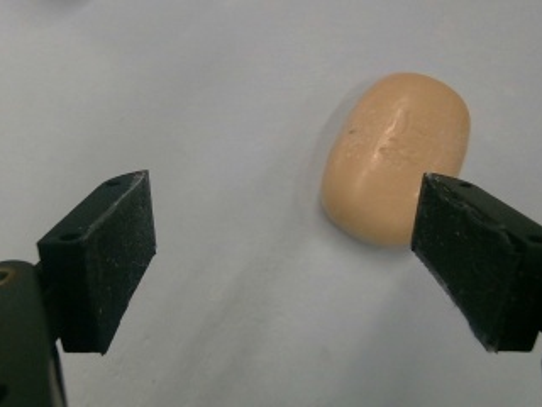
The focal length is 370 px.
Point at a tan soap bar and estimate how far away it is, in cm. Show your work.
Pixel: (402, 139)
Opposite edges: (346, 231), (442, 86)
Span in the image = √((442 - 346)² + (231 - 86)²) = 174 px
Actual span ≈ 8.6 cm
Distance from the camera = focal length · actual span / span in the image = 370 · 8.6 / 174 = 18.3 cm
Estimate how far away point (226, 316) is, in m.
0.172
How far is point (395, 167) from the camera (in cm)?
16.4
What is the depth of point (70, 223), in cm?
7.6
